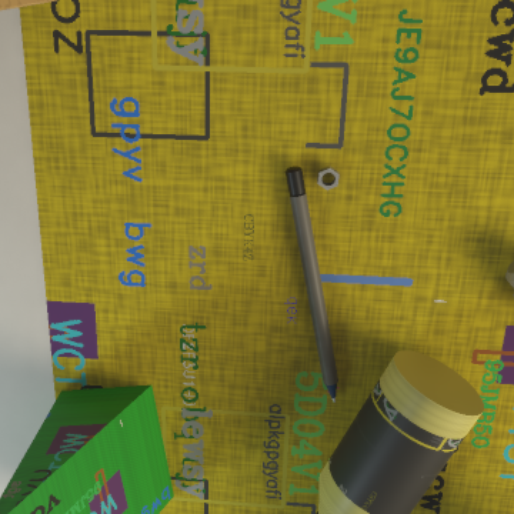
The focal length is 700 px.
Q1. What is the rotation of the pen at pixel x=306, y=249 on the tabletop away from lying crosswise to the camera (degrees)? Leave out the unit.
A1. 79

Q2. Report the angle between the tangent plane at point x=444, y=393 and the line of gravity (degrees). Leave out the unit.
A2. 0

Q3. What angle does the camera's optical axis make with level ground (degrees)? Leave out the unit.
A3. 68

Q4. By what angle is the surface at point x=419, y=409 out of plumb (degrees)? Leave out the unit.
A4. 64

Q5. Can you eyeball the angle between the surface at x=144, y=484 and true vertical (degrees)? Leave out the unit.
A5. 24

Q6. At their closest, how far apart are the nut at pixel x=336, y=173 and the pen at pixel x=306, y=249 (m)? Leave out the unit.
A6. 0.006

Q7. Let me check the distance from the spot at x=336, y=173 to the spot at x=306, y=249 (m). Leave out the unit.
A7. 0.040

